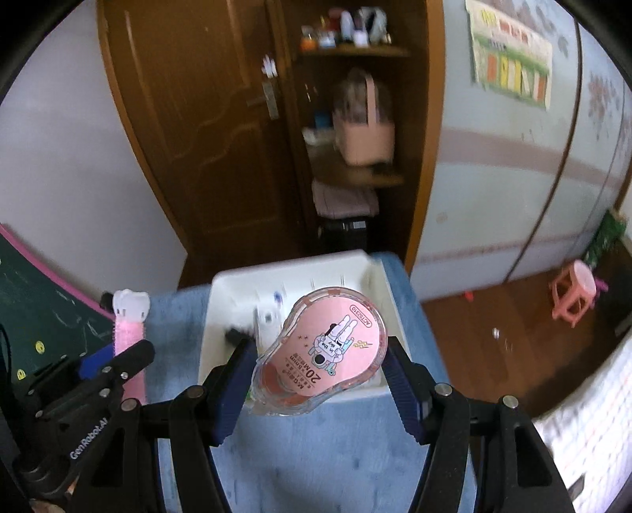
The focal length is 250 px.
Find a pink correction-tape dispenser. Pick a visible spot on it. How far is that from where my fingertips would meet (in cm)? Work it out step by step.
Where the fingertips would meet: pixel (321, 346), depth: about 12.9 cm
Pink correction-tape dispenser: pixel (330, 346), depth: about 10.5 cm
Ahead = object depth - fingertip depth = 10.5 - 12.9 = -2.4 cm
Right of the fingertips: about 0.4 cm
Down from the fingertips: about -0.7 cm
Straight-line distance = sqrt(ahead^2 + right^2 + down^2) = sqrt((-2.4)^2 + 0.4^2 + (-0.7)^2) = 2.5 cm
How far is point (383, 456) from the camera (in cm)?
28.9
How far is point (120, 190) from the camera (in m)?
0.829
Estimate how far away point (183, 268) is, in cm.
143.0
